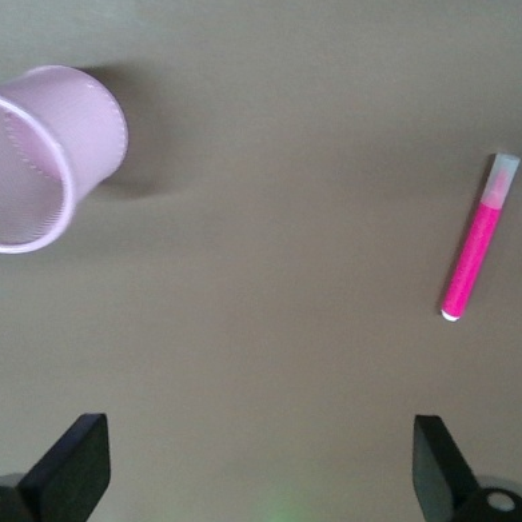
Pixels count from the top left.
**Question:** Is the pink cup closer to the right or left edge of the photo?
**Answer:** left

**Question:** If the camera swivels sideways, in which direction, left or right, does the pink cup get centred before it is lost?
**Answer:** left

